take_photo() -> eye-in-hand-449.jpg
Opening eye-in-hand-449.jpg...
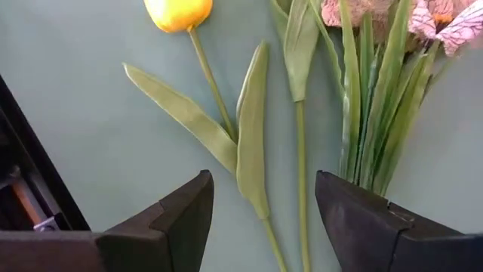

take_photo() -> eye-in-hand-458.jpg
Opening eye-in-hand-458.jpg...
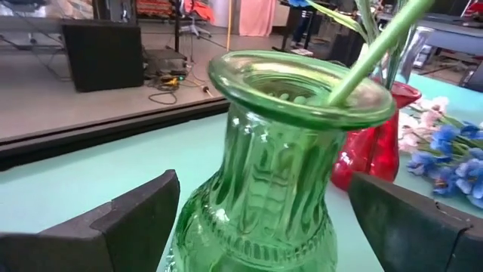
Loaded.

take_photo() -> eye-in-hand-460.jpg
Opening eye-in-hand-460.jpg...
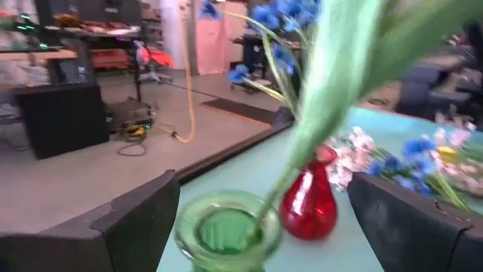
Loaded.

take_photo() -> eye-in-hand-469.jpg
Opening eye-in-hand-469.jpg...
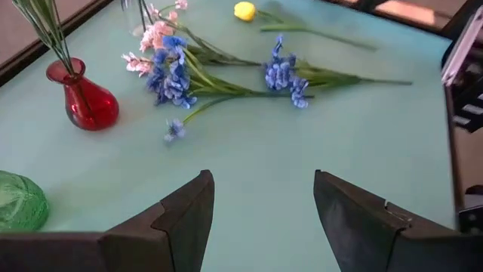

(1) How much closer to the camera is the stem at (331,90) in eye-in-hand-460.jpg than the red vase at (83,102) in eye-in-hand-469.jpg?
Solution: 243 mm
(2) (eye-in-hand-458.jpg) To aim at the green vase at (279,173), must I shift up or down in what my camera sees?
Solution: up
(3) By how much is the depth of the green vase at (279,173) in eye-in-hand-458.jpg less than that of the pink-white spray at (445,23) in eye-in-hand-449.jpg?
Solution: 45 mm
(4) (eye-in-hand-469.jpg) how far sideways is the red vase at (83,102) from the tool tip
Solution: 227 mm to the left
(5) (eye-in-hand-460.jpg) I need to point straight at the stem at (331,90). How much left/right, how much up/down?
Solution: 20 mm to the right; 42 mm up
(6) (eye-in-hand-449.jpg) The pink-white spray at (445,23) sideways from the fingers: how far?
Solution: 87 mm to the right
